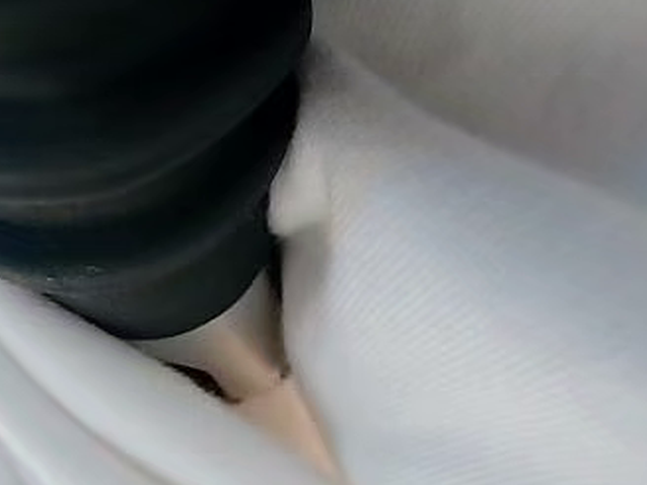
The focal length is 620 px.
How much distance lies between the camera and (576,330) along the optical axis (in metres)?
0.08

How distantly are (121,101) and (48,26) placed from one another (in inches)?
0.46

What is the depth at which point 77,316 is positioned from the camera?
7.9 centimetres

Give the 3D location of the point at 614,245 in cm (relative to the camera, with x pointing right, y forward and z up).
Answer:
(3.8, 7.9, 0.0)

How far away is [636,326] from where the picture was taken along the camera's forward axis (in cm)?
7.7

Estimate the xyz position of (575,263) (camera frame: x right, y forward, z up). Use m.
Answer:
(0.032, 0.078, -0.003)

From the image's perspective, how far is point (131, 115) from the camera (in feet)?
0.21

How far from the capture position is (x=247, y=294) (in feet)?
0.27

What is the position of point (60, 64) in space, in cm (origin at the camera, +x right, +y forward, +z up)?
(-2.2, 5.7, 1.5)

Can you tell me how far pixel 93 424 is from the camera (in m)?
0.08

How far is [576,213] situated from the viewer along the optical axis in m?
0.08

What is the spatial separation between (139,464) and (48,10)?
0.06 meters

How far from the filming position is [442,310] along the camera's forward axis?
77 millimetres

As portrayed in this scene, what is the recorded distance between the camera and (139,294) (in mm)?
74
